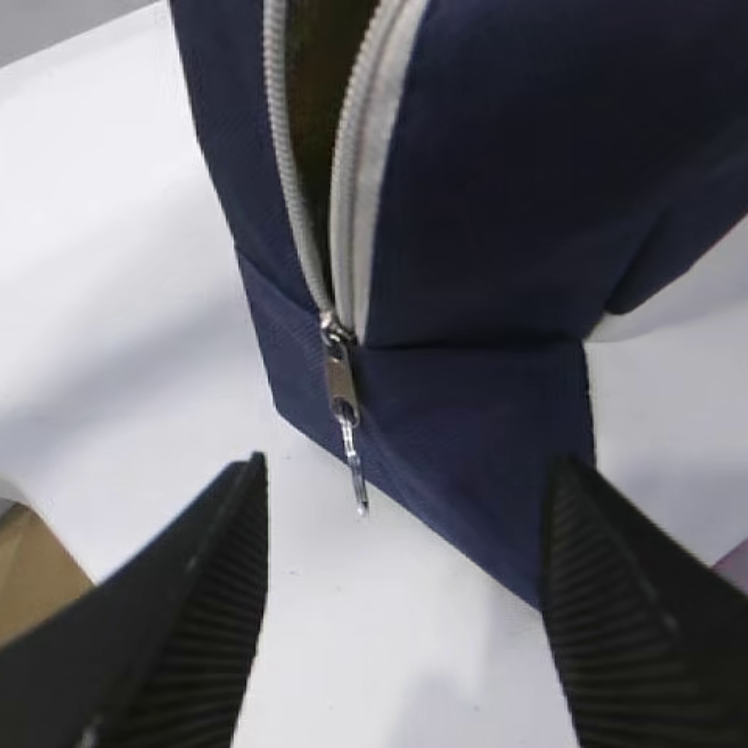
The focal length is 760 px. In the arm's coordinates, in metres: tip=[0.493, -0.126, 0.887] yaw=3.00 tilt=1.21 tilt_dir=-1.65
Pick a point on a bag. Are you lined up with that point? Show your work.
Bag: at (530, 234)
Where the gripper would land if it went straight down: (454, 737)
Offset right in the picture ≈ 0.026 m
Offset up in the picture ≈ 0.032 m
Picture right, in the arm's axes = (cos(yaw), sin(yaw)) = (cos(3.00), sin(3.00)) = (-0.990, 0.141)
Picture up, in the arm's axes = (-sin(yaw), cos(yaw)) = (-0.141, -0.990)
Move = offset right * picture right + offset up * picture up = 0.026 * (-0.990, 0.141) + 0.032 * (-0.141, -0.990) = (-0.030, -0.028) m
Target = tip + move = (0.493, -0.126) + (-0.030, -0.028) = (0.463, -0.154) m
Length of the move = sqrt((-0.030)^2 + (-0.028)^2) = 0.041 m
Lined up (within 0.02 m)? 0.041 >= 0.02, so no
